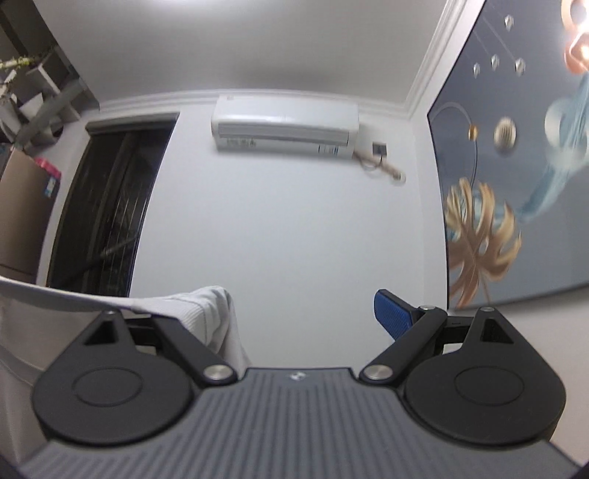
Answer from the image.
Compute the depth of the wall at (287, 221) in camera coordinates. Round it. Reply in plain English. The wall at (287, 221) sits about 1.4 meters away.
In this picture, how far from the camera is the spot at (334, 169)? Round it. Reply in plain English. Close to 1.5 meters.
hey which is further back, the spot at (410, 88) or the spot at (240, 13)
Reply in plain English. The spot at (410, 88) lies farther out.
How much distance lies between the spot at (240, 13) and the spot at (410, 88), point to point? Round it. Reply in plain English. Around 1.1 meters.
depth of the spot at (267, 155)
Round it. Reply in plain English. Estimated at 1.5 meters.
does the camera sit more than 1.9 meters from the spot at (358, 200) No
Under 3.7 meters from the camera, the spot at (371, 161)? Yes
